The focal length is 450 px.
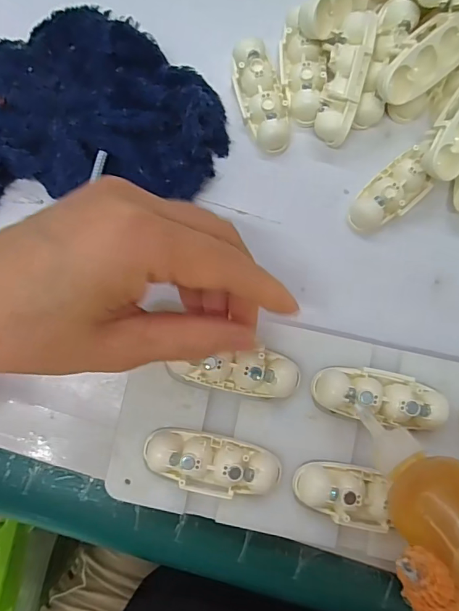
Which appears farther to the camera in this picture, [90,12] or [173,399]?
[90,12]

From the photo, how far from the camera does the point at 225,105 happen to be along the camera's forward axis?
0.25 meters

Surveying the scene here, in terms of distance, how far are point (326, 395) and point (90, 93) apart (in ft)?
0.66

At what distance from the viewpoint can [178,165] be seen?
240 mm

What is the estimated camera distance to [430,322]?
0.24 meters

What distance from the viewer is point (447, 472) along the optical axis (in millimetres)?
163

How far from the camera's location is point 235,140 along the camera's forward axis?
0.25 m

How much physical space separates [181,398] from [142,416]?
0.068 feet

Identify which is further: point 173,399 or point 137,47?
point 137,47

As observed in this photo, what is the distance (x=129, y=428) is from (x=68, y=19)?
217 millimetres

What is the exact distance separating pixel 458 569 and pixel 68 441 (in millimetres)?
183

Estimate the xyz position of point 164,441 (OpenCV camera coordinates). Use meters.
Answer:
(-0.030, 0.063, 0.208)

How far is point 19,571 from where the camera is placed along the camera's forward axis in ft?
1.24

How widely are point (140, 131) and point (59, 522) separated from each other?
0.21 metres

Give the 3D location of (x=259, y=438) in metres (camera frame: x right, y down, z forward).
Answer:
(0.015, 0.065, 0.218)

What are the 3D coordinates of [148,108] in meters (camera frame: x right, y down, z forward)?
(-0.043, -0.105, 0.237)

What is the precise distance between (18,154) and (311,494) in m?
0.22

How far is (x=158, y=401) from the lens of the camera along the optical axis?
21.8cm

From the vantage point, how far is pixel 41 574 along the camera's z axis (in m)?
0.41

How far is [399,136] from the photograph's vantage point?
0.25m
